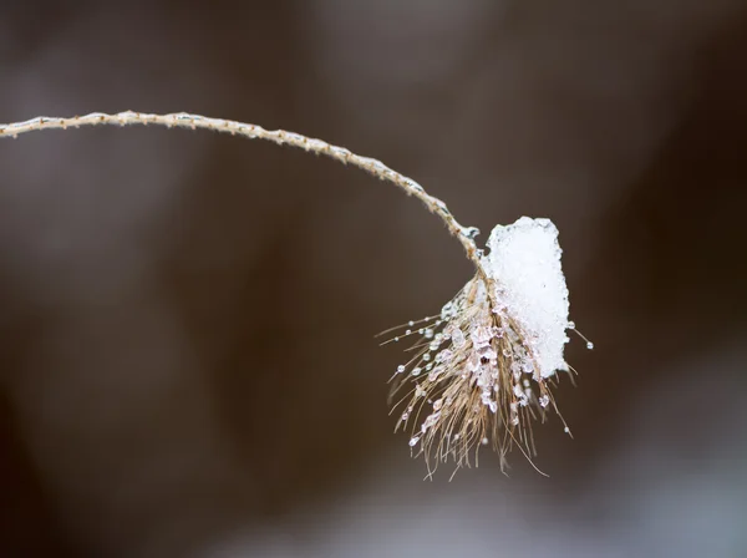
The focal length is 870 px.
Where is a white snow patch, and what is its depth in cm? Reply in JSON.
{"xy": [532, 285], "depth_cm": 7.2}
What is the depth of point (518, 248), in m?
0.073
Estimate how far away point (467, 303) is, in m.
0.074
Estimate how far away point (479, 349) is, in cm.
7.3
